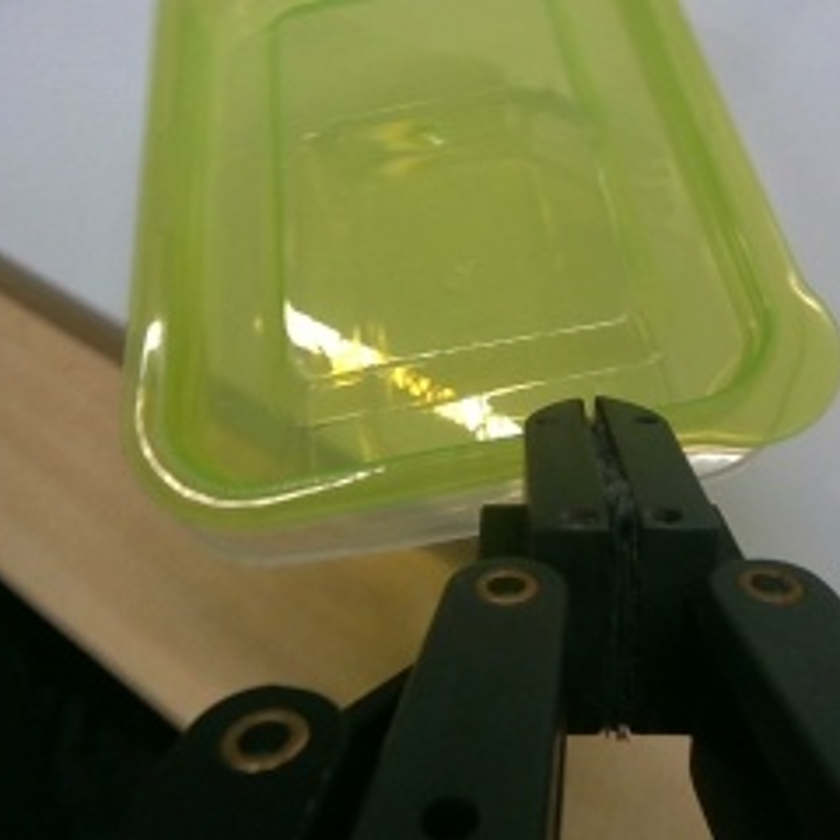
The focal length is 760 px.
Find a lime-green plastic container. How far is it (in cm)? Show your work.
Location: (460, 239)
Opposite edges: (138, 280), (799, 280)
Apparent size = 799 − 138 = 661 px
Actual size ≈ 16.0 cm
Depth = focal length × actual size / apparent size = 760 × 16.0 / 661 = 18.4 cm
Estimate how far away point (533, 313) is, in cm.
18.4
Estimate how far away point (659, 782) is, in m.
0.147
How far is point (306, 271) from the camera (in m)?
0.194
